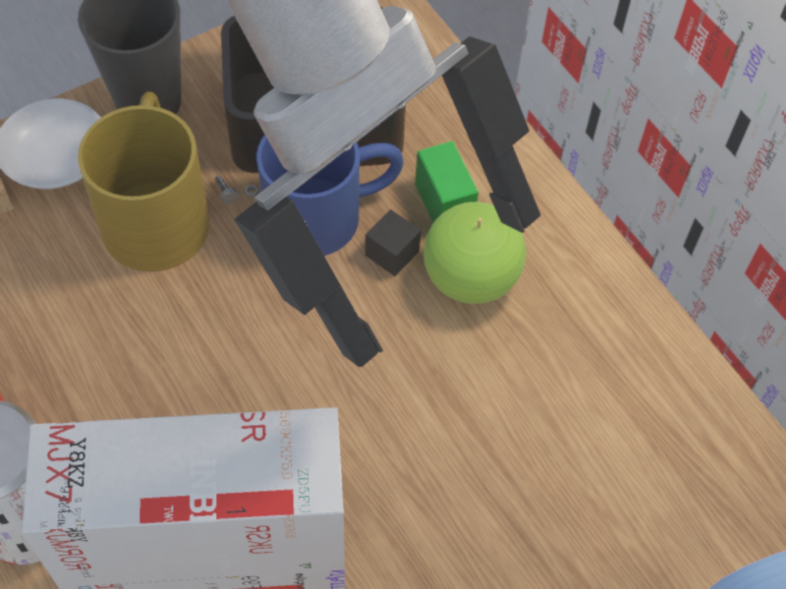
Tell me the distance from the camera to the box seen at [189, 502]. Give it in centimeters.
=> 65.0 centimetres
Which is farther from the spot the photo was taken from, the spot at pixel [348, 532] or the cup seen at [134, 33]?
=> the cup seen at [134, 33]
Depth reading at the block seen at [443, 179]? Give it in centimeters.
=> 94.0 centimetres
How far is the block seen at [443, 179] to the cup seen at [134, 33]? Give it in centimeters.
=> 27.9 centimetres
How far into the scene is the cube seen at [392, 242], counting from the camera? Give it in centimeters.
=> 93.1 centimetres
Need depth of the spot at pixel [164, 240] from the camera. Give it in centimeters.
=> 91.5 centimetres
